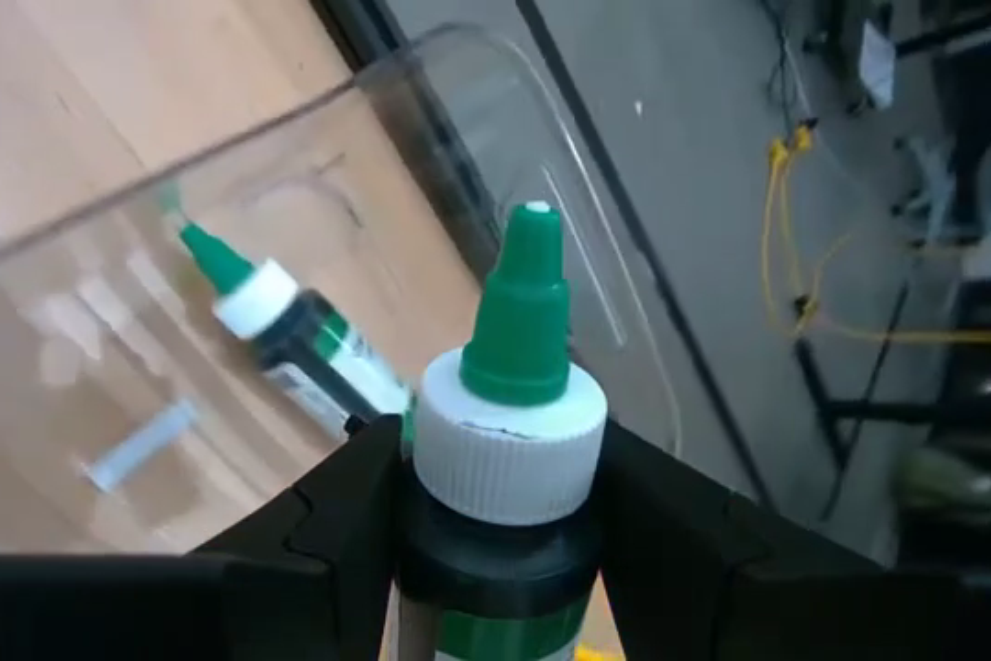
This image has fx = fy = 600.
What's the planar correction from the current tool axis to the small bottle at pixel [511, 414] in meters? Right by 0.000 m, up by 0.019 m.
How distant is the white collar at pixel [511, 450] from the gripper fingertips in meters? 0.035 m.
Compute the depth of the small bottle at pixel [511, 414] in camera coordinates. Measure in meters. 0.078 m.
